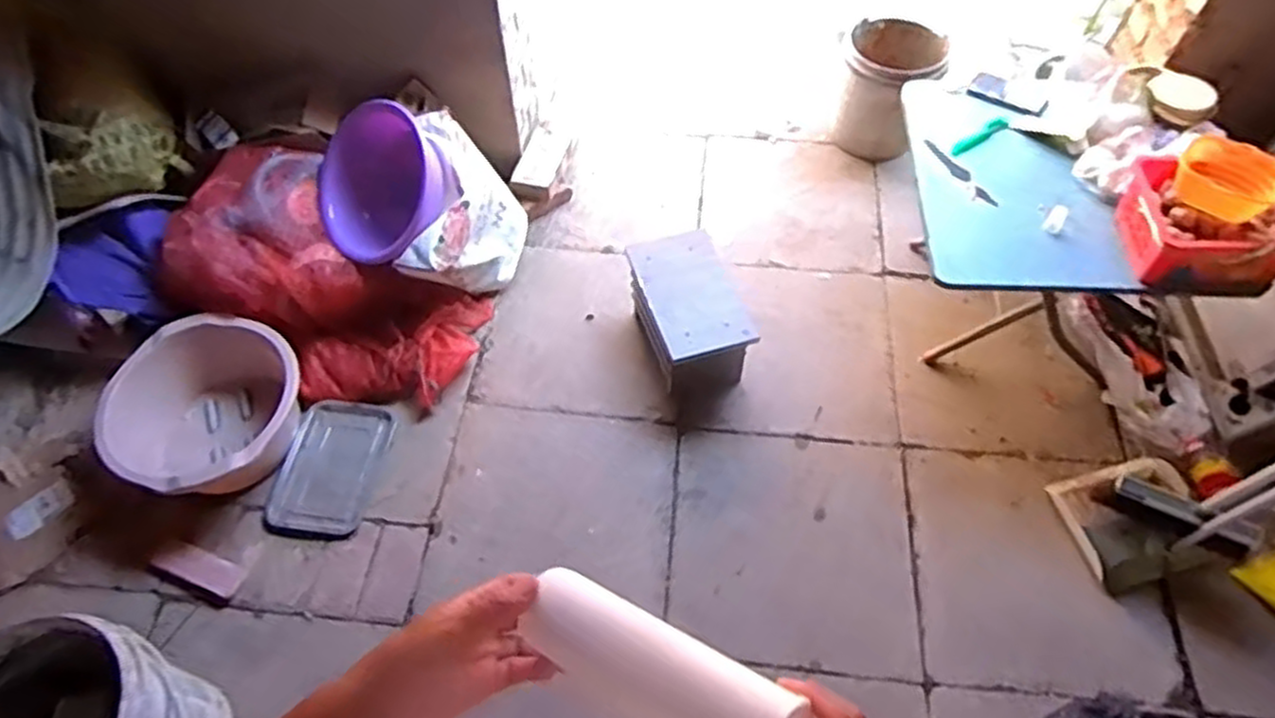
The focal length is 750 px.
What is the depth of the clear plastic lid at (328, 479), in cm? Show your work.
Edges: (353, 402), (301, 538)
True size ≈ 32.4 cm
Size in pixels = √((353 − 301)² + (538 − 402)²) = 146 px
Depth = focal length × true size / size in pixels = 750 × 32.4 / 146 = 166.4 cm
